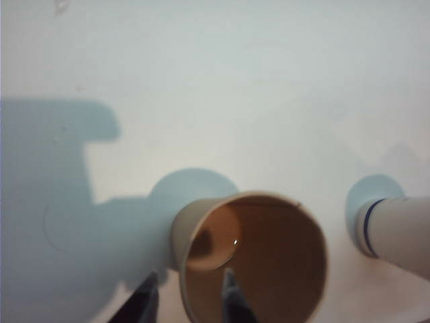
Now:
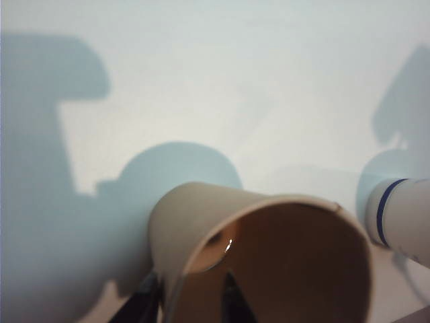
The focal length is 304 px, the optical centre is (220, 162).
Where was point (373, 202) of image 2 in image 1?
[360, 219]
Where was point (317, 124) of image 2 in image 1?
[304, 153]
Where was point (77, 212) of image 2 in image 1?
[113, 223]
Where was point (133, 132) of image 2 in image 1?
[156, 161]
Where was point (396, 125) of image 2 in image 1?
[376, 153]
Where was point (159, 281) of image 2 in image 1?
on the gripper
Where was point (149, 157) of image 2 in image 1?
[168, 180]
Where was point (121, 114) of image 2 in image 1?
[147, 148]
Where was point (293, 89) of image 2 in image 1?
[281, 126]
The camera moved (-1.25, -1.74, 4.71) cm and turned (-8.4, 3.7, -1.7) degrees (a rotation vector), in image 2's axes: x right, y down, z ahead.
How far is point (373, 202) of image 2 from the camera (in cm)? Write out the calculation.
Same point in image 1: (360, 219)
Lens distortion: small
Without the rotation = (360, 219) rotated by (8.4, -3.7, 1.7) degrees = (334, 177)
Shift in x = 334 - 373 = -39 px
Pixels from centre = 334 - 220 = 114 px
Depth = (focal length · move right - pixels from centre · move ahead) / shift = (304 · (-1.25) - 114 · 4.71) / (-39) = (-380 - 536.94) / (-39) = -916.94 / (-39) = 23.5 cm
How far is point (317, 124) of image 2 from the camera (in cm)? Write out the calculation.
Same point in image 1: (304, 153)
Lens distortion: small
Without the rotation = (304, 153) rotated by (8.4, -3.7, 1.7) degrees = (285, 111)
Shift in x = 285 - 317 = -32 px
Pixels from centre = 285 - 220 = 65 px
Depth = (focal length · move right - pixels from centre · move ahead) / shift = (304 · (-1.25) - 65 · 4.71) / (-32) = (-380 - 306.15) / (-32) = -686.15 / (-32) = 21.4 cm
